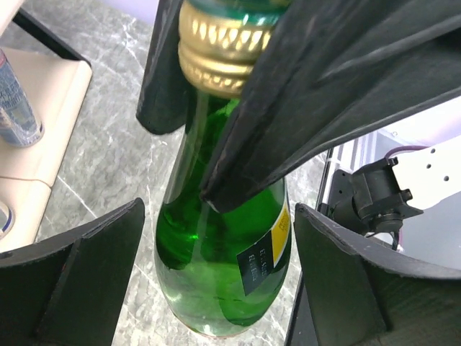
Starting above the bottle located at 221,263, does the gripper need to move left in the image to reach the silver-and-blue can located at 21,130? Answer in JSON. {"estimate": "yes"}
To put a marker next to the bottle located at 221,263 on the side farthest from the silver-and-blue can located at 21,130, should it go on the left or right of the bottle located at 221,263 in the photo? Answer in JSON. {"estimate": "right"}
